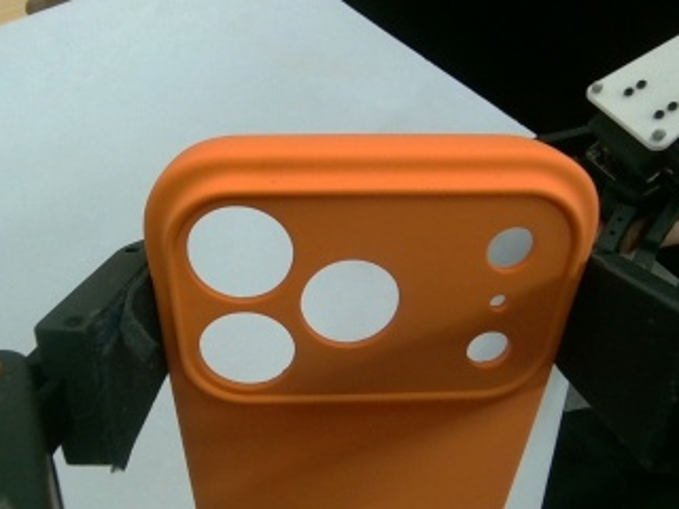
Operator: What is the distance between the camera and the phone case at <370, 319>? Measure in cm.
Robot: It's about 31.6 cm away.
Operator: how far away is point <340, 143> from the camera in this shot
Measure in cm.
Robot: 6.4 cm.
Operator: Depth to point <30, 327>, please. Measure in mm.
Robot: It's 233 mm away.
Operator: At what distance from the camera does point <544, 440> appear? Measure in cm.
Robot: About 31.6 cm.
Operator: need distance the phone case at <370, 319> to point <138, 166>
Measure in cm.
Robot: Somewhere around 19.1 cm.
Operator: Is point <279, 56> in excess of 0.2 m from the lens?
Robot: Yes.
